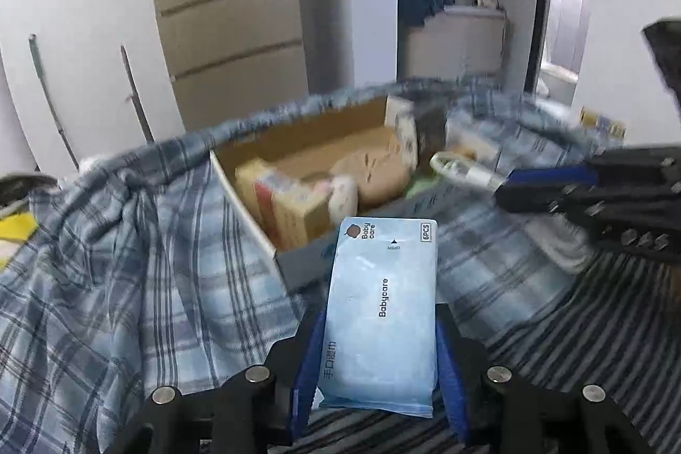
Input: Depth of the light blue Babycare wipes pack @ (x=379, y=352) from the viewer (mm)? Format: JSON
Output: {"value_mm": 106}
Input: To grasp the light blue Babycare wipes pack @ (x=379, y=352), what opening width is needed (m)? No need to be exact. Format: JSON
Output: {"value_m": 0.04}
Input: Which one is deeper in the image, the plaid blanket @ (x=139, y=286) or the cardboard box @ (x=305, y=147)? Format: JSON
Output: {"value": "cardboard box"}
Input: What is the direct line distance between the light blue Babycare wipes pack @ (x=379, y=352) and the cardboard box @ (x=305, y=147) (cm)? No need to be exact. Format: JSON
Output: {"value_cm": 31}
